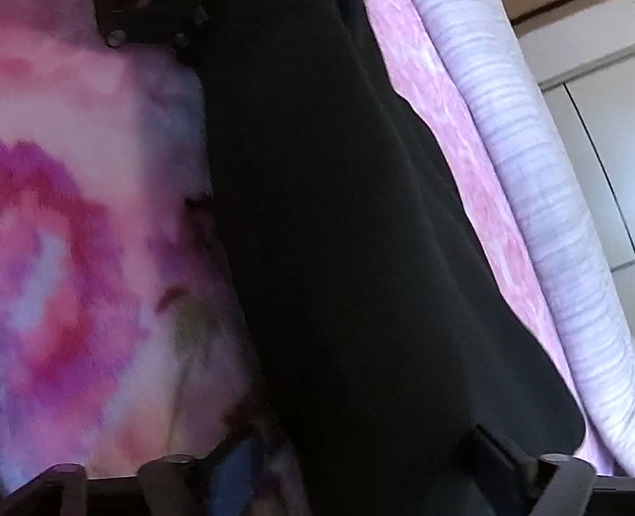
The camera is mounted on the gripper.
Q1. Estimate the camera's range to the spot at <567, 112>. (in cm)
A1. 215 centimetres

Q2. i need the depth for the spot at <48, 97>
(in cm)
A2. 13 centimetres

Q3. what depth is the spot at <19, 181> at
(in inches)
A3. 5 inches

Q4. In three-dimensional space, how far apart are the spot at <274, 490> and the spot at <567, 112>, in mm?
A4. 2478 millimetres

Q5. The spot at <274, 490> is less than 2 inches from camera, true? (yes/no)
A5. no

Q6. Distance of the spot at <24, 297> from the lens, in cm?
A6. 11 centimetres

